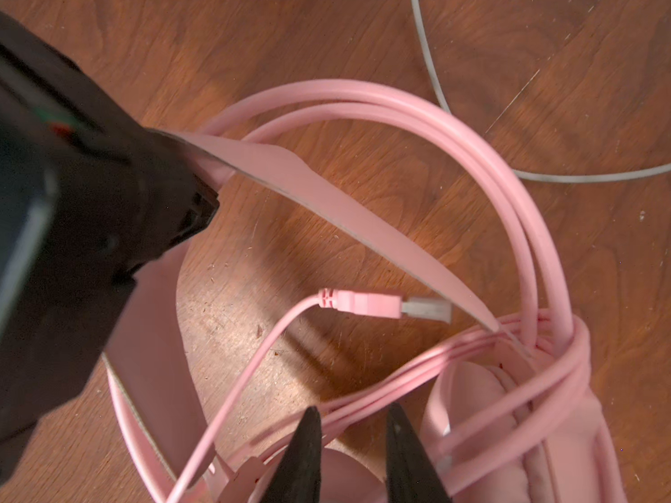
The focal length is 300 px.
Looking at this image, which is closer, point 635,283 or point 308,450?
point 308,450

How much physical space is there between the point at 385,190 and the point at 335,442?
0.163 metres

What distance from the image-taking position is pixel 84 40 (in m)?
0.210

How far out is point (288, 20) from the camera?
19.3 cm

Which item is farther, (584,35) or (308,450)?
(584,35)

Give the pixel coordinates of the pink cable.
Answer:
[581,356]

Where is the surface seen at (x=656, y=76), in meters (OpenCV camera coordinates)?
(0.191, -0.098, 0.169)

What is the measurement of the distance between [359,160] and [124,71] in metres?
0.165

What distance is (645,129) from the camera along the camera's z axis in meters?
0.172

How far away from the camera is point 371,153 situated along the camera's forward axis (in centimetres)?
19.3

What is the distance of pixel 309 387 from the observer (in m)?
0.209

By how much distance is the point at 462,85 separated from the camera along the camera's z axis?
183 millimetres

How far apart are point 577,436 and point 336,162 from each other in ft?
0.551

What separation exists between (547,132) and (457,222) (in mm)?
74

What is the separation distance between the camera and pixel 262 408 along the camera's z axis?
21.5 centimetres

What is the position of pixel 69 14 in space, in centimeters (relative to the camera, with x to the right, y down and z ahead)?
(-17.5, -14.7, 21.0)

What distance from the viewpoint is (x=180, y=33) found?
0.664 feet

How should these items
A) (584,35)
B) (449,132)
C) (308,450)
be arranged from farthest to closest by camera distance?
(584,35) > (449,132) > (308,450)
